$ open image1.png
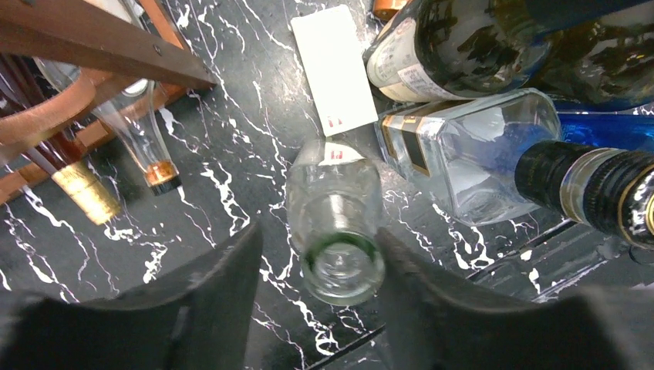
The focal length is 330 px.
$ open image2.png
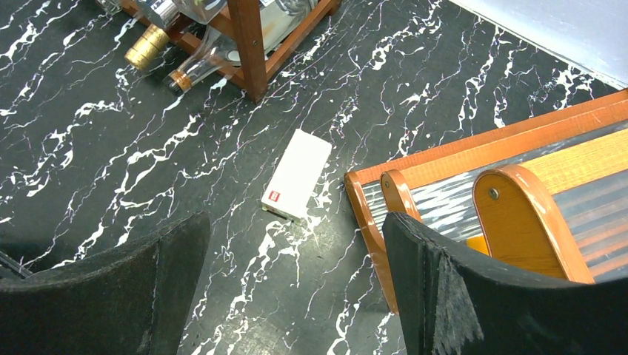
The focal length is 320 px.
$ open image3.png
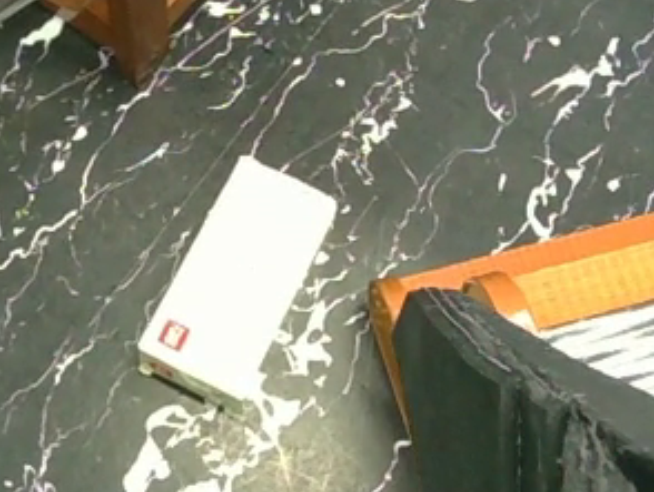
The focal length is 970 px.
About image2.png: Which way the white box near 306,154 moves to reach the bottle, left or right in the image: left.
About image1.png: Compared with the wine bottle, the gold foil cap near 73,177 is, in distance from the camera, farther.
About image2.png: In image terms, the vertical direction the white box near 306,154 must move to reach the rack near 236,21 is up.
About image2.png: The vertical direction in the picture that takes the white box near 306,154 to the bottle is up.
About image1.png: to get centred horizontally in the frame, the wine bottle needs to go left.
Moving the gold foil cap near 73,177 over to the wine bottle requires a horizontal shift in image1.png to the right.
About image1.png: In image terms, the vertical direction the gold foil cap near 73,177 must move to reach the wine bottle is up.
